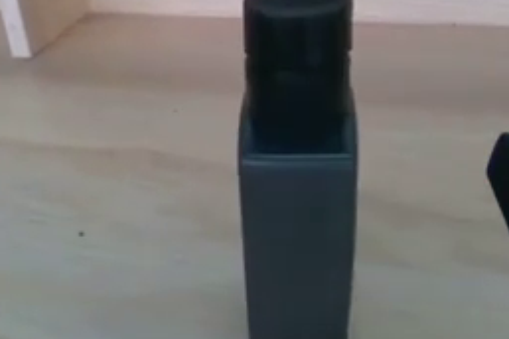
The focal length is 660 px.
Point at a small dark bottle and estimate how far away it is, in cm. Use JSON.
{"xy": [298, 123], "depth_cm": 18.4}
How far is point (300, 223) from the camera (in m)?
0.192
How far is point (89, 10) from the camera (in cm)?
58.3
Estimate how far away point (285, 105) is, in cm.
18.3
